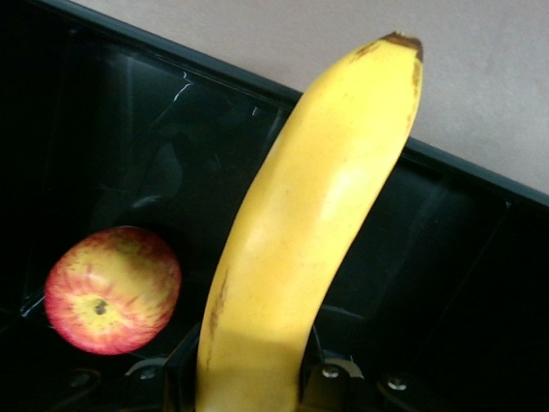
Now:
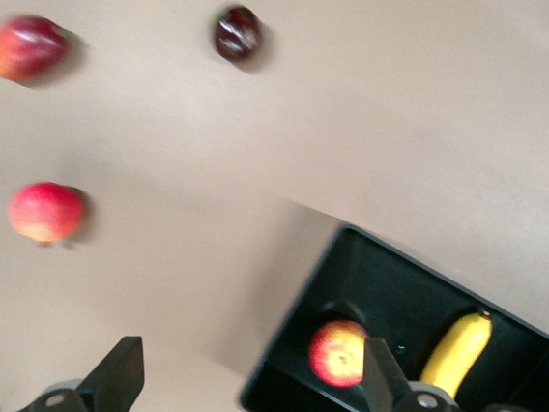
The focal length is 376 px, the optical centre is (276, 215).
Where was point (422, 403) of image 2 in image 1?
on the gripper
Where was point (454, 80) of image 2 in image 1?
out of view
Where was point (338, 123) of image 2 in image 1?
out of view
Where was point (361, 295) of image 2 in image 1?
[158, 179]
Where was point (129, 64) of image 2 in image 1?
out of view
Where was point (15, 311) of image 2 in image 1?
out of view
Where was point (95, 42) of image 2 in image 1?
out of view
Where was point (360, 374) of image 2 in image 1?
[140, 331]
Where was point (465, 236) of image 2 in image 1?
[329, 20]
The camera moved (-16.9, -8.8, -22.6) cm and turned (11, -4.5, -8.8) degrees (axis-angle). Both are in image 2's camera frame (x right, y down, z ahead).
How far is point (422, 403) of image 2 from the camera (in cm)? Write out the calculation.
Same point in image 1: it moves with the camera, so can't triangulate
Estimated depth ≈ 10.3 cm
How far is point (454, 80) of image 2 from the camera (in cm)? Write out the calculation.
Same point in image 1: out of view, so can't triangulate
Estimated depth ≈ 43.7 cm
